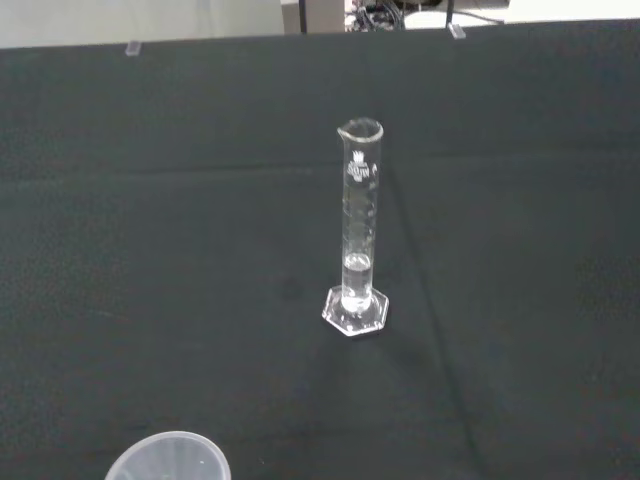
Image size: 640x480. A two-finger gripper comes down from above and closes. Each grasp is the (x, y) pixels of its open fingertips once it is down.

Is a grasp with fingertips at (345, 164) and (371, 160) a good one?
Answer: No

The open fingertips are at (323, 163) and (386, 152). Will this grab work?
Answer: Yes

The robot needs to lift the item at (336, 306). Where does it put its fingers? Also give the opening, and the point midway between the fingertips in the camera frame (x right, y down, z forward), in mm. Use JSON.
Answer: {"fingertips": [[320, 163], [398, 166]], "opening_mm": 57, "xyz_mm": [27, -56, 444]}

